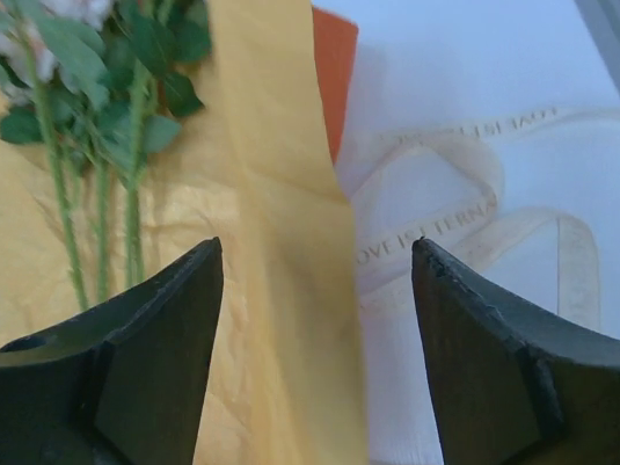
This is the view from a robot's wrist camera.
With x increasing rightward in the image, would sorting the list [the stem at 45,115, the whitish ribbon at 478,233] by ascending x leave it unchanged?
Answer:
yes
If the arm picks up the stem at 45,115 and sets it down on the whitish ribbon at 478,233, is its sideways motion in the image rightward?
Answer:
yes
